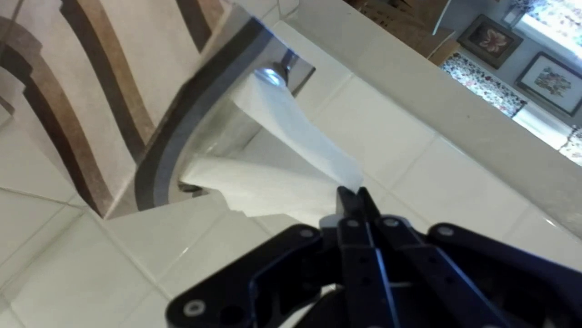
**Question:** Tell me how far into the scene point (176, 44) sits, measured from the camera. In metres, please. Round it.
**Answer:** ~0.15 metres

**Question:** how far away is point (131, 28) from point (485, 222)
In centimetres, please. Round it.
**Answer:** ~35 centimetres

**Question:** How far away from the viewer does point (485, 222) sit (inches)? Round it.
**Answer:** ~13 inches

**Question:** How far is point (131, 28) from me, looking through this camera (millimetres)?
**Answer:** ~150 millimetres

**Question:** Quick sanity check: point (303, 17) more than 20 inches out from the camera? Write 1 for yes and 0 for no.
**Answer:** 0

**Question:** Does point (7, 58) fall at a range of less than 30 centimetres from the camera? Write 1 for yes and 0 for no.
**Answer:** 1

